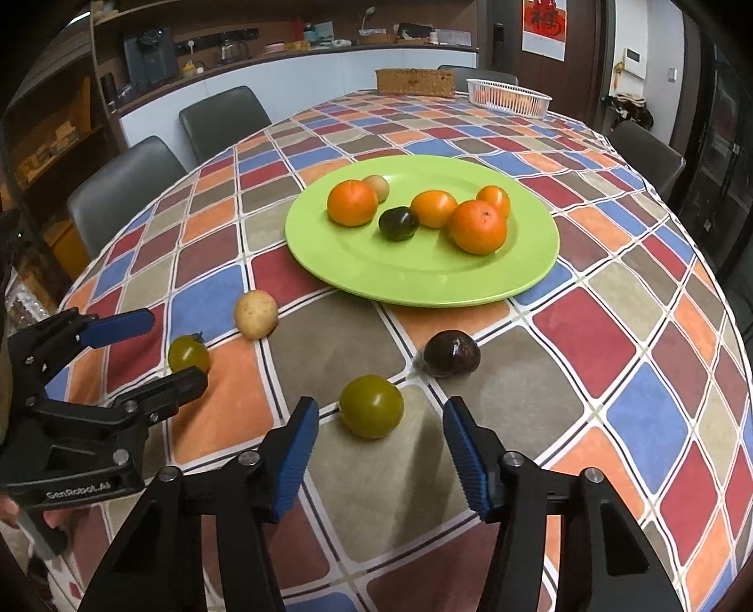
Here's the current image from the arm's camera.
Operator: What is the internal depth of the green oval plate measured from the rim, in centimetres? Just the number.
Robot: 1.6
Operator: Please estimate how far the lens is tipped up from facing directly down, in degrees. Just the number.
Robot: 41
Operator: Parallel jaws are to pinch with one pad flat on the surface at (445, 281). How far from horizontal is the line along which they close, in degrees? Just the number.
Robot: 70
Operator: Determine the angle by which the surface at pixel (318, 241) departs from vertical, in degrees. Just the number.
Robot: 72
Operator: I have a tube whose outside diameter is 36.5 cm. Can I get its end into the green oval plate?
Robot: no
